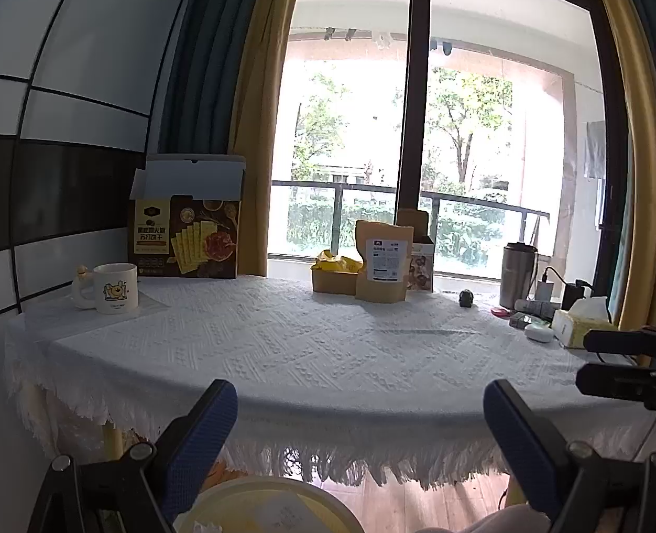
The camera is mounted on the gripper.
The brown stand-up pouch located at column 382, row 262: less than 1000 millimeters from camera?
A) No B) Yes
B
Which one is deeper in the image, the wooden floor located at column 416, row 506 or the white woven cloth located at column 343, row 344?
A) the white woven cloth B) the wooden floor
B
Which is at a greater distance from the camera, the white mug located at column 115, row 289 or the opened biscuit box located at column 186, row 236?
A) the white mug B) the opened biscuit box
B
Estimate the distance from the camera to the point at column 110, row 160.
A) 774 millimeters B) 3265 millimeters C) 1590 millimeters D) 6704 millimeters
A
